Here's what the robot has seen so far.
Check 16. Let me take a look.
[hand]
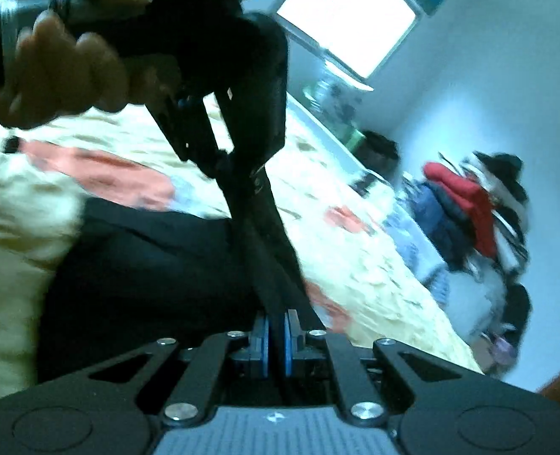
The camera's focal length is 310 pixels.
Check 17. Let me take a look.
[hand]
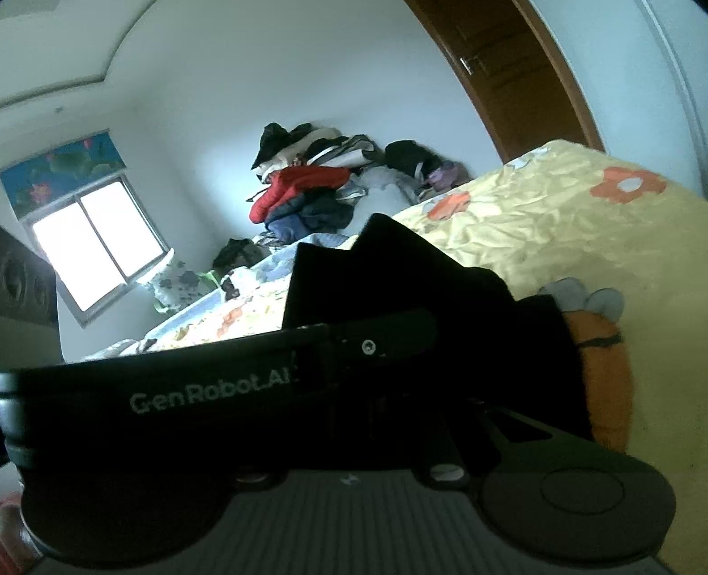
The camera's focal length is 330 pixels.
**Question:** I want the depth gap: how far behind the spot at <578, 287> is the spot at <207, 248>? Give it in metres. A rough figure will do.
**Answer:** Around 2.8 meters

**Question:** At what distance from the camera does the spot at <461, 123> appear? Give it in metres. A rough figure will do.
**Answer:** Around 2.1 meters

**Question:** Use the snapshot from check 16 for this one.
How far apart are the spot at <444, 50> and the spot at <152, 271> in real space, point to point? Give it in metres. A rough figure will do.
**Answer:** Around 3.4 meters

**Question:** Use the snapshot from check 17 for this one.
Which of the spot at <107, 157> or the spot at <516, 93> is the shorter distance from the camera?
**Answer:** The spot at <516, 93>

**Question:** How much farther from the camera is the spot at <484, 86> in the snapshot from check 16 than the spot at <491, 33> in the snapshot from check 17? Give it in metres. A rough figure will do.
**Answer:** 0.5 meters

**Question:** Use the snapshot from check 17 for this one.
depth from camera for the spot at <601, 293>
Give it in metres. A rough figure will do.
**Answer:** Around 0.2 meters

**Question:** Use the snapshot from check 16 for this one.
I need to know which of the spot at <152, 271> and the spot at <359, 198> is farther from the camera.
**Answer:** The spot at <359, 198>

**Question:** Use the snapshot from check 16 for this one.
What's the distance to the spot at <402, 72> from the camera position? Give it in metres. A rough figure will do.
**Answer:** Around 2.6 meters

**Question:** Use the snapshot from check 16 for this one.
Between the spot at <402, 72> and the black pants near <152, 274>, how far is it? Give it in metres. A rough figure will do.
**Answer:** Around 3.0 meters

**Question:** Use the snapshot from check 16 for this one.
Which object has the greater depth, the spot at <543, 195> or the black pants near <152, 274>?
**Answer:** The spot at <543, 195>

